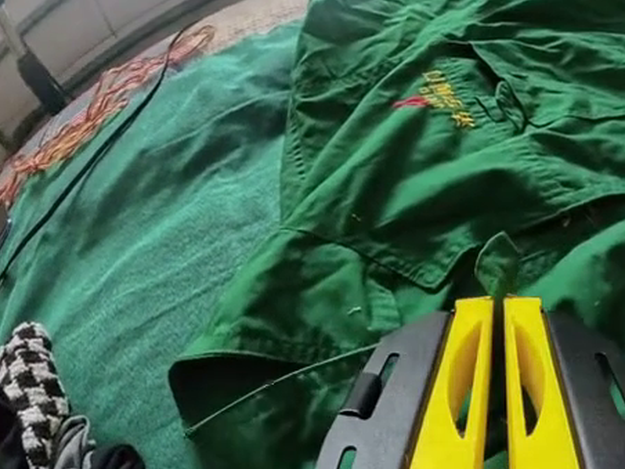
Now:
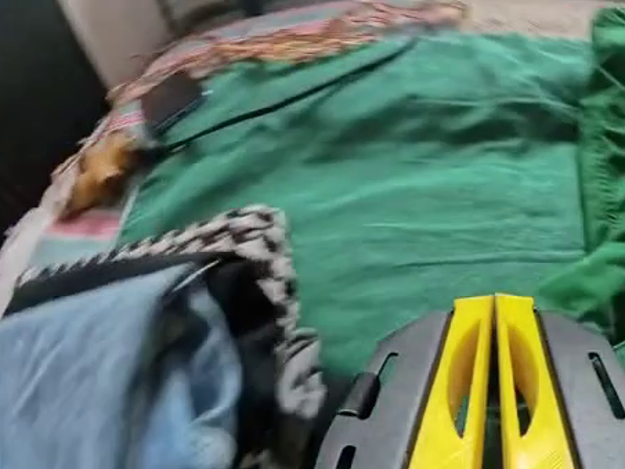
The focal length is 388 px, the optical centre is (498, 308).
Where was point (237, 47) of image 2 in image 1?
[30, 163]
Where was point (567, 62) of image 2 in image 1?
[287, 46]
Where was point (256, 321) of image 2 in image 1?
[7, 428]
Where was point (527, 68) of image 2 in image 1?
[246, 71]
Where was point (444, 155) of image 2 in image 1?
[176, 197]
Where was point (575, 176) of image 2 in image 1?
[280, 167]
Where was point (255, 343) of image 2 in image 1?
[5, 446]
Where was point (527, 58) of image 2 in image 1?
[248, 60]
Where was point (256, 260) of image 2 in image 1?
[18, 375]
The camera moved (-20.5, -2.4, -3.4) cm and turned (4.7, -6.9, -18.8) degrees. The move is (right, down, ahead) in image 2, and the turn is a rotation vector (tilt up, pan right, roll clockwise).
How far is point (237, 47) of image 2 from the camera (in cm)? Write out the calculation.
Match in image 1: (30, 163)
Lens distortion: too large to triangulate
Depth by eye ≈ 47.2 cm
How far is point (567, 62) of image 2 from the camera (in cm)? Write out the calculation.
Match in image 1: (287, 46)
Lens distortion: too large to triangulate
Depth by eye ≈ 48.0 cm
